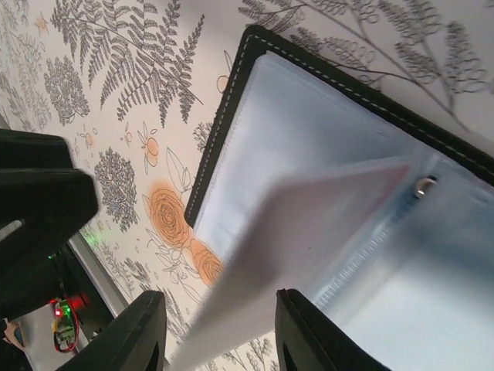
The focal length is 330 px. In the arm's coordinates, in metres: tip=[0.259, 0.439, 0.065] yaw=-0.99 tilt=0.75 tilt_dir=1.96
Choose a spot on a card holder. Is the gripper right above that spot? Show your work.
Card holder: at (417, 268)
Where the gripper would land: (318, 241)
Gap right in the picture ≈ 0.036 m
Gap up in the picture ≈ 0.006 m (as if seen from straight overhead; perspective puts the point's pixel below the landing spot)
Picture right, in the arm's axes = (cos(yaw), sin(yaw)) = (cos(-0.99), sin(-0.99)) = (0.549, -0.836)
Picture up, in the arm's axes = (-sin(yaw), cos(yaw)) = (0.836, 0.549)
Move = gap right · picture right + gap up · picture up = 0.036 · (0.549, -0.836) + 0.006 · (0.836, 0.549) = (0.025, -0.027) m
Goal = tip + move = (0.259, 0.439) + (0.025, -0.027) = (0.284, 0.412) m
Length of the move = √(0.025² + (-0.027)²) = 0.037 m
Lined up (within 0.02 m)? 0.037 ≥ 0.02, so no
